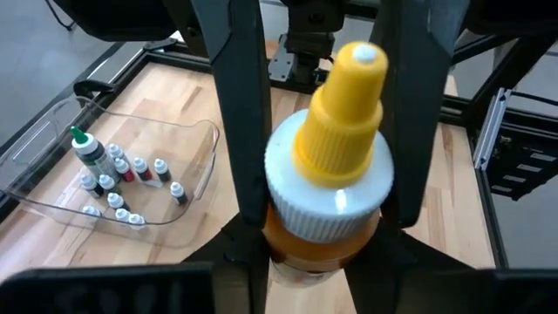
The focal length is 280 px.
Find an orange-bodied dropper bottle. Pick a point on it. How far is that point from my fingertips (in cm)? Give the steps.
Where the fingertips would meet: at (307, 208), depth ≈ 11.0 cm
Orange-bodied dropper bottle: at (328, 156), depth ≈ 4.8 cm
Forward = object depth - fingertip depth = 4.8 - 11.0 = -6.2 cm
Right of the fingertips ≈ -0.2 cm
Down from the fingertips ≈ -2.0 cm
Distance = √(forward² + right² + down²) = √((-6.2)² + (-0.2)² + (-2.0)²) = 6.5 cm
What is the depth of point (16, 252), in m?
0.39
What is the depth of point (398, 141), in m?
0.06
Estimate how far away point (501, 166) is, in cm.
63.5
